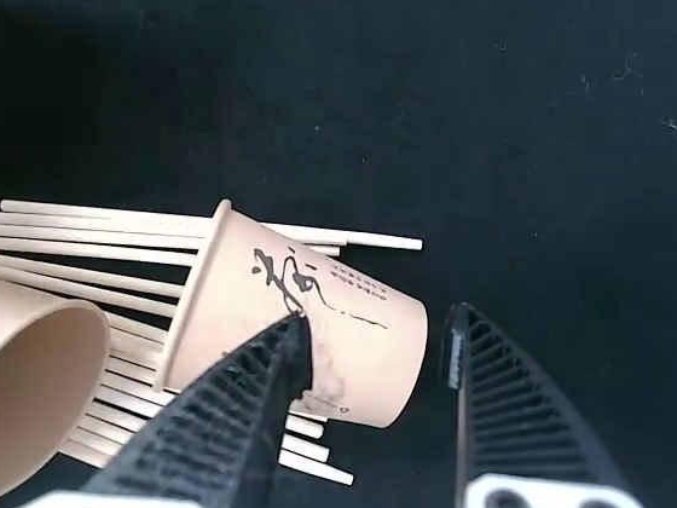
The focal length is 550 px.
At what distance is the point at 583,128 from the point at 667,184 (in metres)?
0.049

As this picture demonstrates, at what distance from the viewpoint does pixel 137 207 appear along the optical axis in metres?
0.249

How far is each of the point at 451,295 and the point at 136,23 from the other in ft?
0.656

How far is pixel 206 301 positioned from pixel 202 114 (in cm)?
14.2

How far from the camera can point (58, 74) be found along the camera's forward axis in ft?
0.856

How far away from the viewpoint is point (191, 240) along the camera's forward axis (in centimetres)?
23.5

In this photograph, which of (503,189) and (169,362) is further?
(503,189)

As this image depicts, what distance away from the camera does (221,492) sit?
0.275ft

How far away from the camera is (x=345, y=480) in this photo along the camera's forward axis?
0.230m

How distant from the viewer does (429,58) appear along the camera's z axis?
0.901 ft

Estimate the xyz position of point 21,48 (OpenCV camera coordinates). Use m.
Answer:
(-0.150, -0.097, 0.262)

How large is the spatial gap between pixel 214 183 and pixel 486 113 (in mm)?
136

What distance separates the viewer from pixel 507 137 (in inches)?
10.56

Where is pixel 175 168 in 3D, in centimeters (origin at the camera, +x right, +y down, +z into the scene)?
(-7.5, -3.9, 25.5)

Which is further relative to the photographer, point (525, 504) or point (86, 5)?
point (86, 5)

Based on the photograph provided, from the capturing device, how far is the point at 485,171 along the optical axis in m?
0.264

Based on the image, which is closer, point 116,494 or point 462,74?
point 116,494
